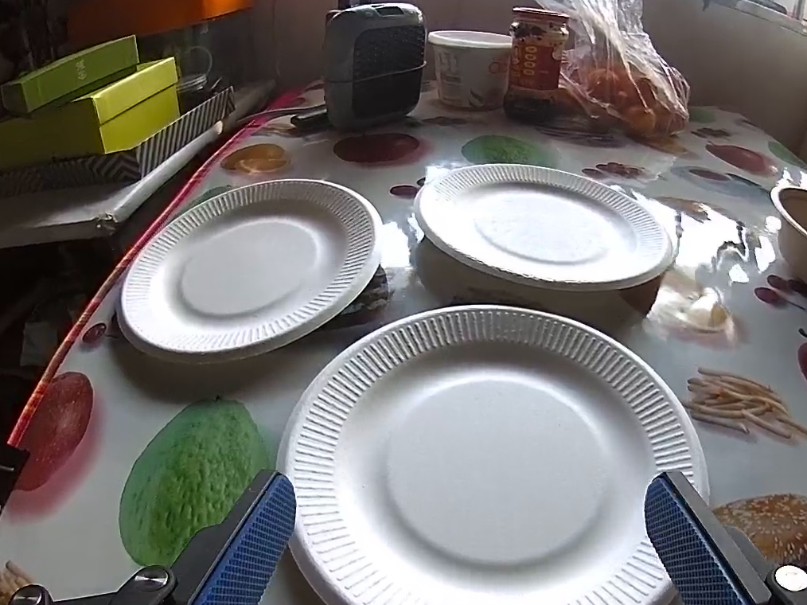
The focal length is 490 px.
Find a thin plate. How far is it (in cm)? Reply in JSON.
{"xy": [528, 224], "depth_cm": 32.9}
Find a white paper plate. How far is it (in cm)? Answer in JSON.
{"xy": [470, 462], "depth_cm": 19.8}
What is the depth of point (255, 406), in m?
0.21
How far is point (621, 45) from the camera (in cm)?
50.6
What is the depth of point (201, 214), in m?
0.31
